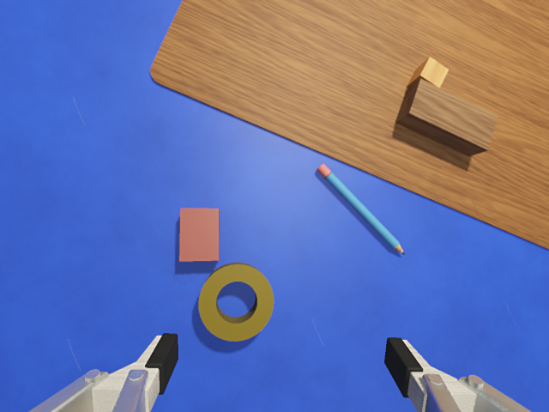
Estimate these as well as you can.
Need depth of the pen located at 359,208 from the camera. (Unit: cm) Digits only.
26.6
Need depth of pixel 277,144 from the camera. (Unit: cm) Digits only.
26.9
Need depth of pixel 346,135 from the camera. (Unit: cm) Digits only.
27.7
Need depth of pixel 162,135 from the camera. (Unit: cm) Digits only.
25.4
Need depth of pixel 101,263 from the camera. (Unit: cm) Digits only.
23.7
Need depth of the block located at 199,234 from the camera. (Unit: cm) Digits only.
23.6
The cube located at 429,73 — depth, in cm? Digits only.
27.2
